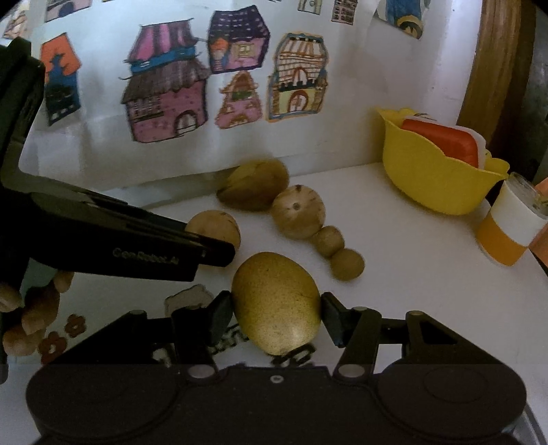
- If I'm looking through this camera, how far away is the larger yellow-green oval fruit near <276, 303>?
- 12.1 cm
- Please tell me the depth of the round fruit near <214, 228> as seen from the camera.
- 18.4 cm
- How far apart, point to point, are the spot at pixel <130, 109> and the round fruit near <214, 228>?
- 13.1 cm
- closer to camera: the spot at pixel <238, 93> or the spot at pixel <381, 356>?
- the spot at pixel <381, 356>
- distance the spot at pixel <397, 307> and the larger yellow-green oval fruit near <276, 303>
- 12.7 cm
